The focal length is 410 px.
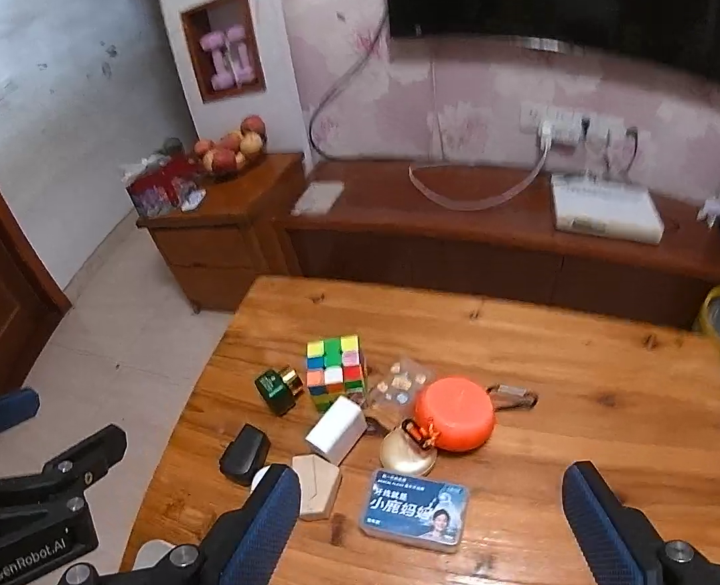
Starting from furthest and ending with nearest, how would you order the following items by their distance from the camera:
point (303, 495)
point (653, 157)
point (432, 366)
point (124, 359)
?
point (124, 359) → point (653, 157) → point (432, 366) → point (303, 495)

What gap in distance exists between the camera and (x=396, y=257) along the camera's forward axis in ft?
4.031

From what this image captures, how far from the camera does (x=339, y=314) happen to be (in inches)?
20.31

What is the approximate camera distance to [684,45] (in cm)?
72.0

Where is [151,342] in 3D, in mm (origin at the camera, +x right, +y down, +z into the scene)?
(-846, 165, 1511)

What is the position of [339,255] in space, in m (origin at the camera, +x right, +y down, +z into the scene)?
(-0.065, -0.116, 1.305)

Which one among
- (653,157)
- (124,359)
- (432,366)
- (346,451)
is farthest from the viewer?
(124,359)

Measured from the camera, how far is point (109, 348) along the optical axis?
1.544 metres

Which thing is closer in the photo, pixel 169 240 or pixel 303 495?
pixel 303 495

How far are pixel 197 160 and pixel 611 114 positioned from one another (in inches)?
51.76

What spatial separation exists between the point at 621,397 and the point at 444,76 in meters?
1.110

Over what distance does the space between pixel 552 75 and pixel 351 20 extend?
62.5cm

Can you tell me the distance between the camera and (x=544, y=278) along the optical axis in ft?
3.590

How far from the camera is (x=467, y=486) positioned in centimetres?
33.6

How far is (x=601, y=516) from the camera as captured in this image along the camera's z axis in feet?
0.236

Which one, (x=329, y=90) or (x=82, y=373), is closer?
(x=329, y=90)

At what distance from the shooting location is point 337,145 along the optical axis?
1.452m

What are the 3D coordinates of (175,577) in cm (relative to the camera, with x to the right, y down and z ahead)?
(-4.1, 5.4, 6.3)

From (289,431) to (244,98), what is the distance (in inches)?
48.85

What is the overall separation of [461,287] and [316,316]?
802 millimetres

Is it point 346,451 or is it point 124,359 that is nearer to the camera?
point 346,451

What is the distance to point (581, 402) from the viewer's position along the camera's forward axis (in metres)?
0.373

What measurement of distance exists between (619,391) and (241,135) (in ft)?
4.222
